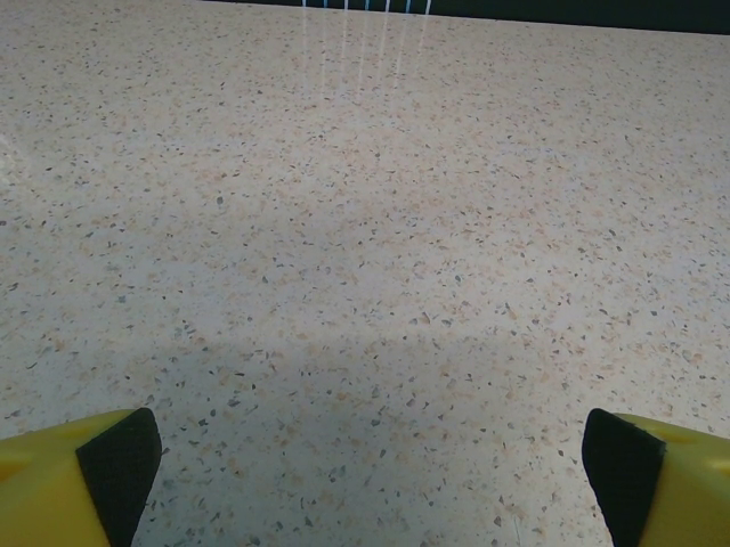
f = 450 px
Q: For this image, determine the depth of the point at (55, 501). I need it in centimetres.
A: 6.5
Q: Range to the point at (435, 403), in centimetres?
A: 17.2
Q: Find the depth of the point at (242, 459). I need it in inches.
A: 6.0
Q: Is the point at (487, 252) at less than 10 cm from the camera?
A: No
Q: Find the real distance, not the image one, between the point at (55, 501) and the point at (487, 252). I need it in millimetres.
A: 197
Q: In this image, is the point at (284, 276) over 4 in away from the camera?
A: Yes
